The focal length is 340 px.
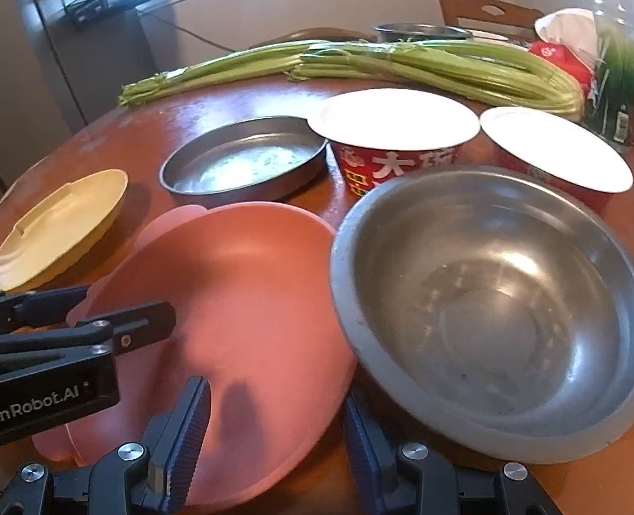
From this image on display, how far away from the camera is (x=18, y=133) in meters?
0.727

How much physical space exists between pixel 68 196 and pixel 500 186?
36.0 centimetres

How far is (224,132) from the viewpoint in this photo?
1.009 ft

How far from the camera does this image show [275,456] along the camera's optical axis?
10.7 centimetres

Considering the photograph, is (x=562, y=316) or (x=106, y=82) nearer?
(x=562, y=316)

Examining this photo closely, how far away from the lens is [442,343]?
5.60 inches

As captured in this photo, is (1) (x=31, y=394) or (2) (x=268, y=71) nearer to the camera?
(1) (x=31, y=394)

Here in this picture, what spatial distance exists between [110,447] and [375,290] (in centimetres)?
12.5

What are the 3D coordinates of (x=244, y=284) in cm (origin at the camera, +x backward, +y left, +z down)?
(-17.3, 3.7, 1.4)

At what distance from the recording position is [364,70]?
1.389 ft

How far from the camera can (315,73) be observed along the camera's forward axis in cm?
46.0

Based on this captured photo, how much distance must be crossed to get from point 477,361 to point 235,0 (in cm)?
146.4

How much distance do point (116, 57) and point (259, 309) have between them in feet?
4.189

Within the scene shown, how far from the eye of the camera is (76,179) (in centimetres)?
35.1

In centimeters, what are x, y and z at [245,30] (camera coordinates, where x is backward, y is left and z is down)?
(-115.5, 25.5, -92.9)

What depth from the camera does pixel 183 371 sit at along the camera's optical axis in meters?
0.144

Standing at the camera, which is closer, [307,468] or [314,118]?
[307,468]

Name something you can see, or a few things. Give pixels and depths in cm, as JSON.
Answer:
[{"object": "steel bowl", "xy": [495, 304], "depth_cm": 15.3}]
